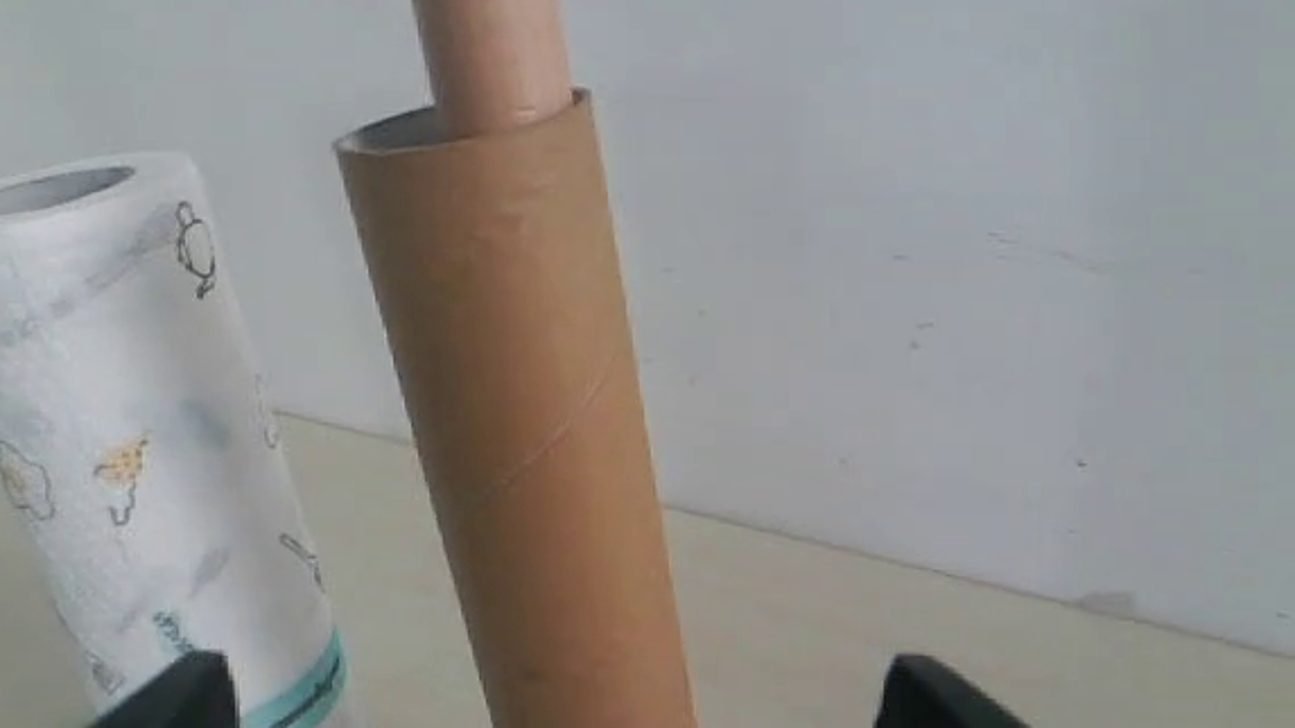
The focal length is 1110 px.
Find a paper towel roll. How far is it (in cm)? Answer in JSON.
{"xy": [71, 279], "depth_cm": 29.6}
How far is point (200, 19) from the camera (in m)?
0.621
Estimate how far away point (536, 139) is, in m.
0.191
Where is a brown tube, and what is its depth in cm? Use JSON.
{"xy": [489, 245], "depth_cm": 19.5}
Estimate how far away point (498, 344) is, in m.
0.204
